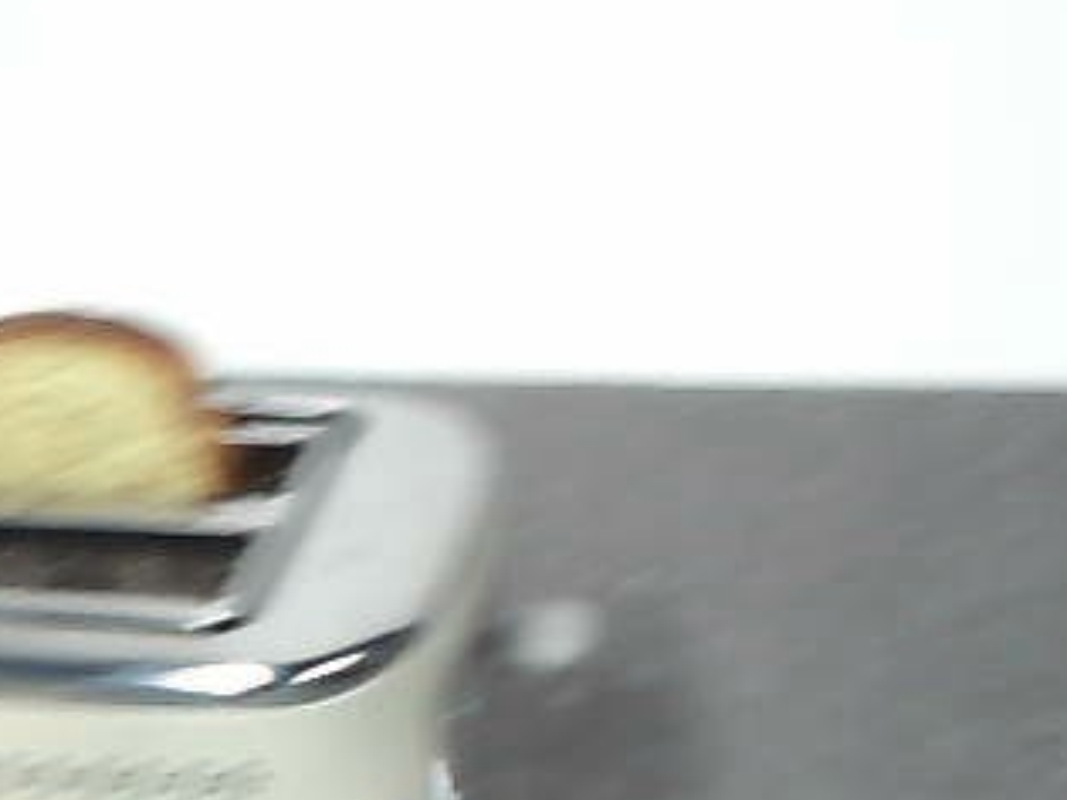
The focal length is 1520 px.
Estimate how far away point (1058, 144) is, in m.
0.732
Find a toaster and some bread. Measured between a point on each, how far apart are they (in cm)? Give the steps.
Toaster: at (15, 777), depth ≈ 41.4 cm
Bread: at (45, 411), depth ≈ 45.7 cm
Gap across the image ≈ 10.3 cm
Depth gap = 45.7 - 41.4 = 4.3 cm
Distance = √(gap across the image² + depth gap²) = √(10.3² + 4.3²) = 11.2 cm
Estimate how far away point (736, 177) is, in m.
0.775
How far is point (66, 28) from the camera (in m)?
0.810
